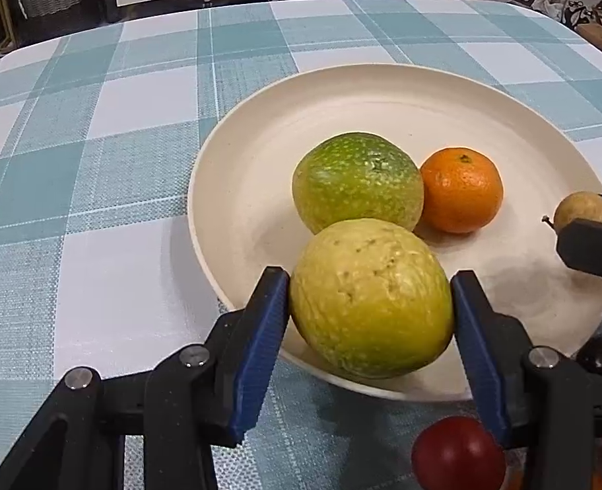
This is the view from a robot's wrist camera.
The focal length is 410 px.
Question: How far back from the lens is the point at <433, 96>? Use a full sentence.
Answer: In camera coordinates, the point at <433, 96> has a depth of 26.8 centimetres.

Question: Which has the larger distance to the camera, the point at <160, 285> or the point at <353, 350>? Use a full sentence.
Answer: Measured from the camera, the farther of the point at <160, 285> and the point at <353, 350> is the point at <160, 285>.

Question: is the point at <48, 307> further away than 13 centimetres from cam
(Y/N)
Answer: Y

